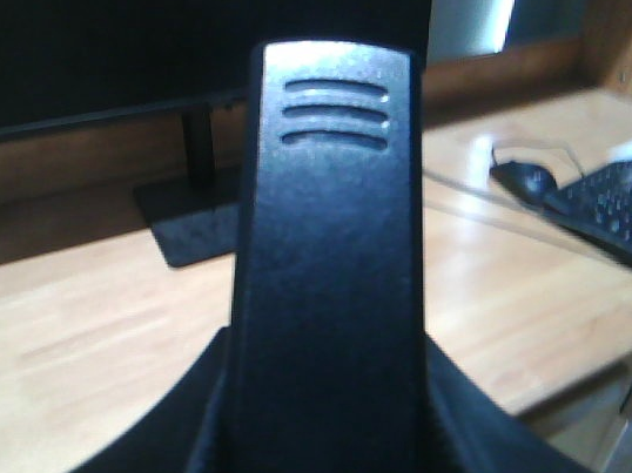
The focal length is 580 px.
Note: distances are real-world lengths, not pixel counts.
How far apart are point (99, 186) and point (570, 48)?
0.877m

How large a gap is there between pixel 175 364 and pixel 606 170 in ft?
1.979

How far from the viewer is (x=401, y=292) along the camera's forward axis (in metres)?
0.096

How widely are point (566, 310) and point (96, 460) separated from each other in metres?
0.608

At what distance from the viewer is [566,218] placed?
70.5 cm

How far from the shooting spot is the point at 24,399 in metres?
0.488

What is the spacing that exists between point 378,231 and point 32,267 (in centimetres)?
61.8

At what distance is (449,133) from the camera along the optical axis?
0.929 metres

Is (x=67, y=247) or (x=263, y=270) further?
(x=67, y=247)

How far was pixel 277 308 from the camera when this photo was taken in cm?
9.5

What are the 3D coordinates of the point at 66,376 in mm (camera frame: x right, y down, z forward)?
(-214, 120, 507)

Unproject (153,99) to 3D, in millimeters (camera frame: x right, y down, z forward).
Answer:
(-161, -136, 576)

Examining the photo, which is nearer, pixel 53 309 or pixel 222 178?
pixel 53 309

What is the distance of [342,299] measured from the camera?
95 mm

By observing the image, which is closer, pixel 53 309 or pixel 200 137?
pixel 53 309

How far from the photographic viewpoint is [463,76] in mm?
996

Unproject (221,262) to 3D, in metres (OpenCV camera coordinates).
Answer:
(-0.102, 0.028, 0.630)

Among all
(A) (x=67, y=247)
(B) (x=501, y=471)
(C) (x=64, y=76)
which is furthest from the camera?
(A) (x=67, y=247)

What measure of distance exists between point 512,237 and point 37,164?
585 millimetres

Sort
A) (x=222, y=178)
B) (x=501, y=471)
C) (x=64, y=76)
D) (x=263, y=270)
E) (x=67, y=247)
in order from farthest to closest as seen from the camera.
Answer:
(x=222, y=178) > (x=67, y=247) > (x=64, y=76) > (x=263, y=270) > (x=501, y=471)

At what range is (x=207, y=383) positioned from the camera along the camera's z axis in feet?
0.296

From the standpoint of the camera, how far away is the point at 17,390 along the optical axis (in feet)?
1.627

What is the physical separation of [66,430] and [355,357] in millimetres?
447
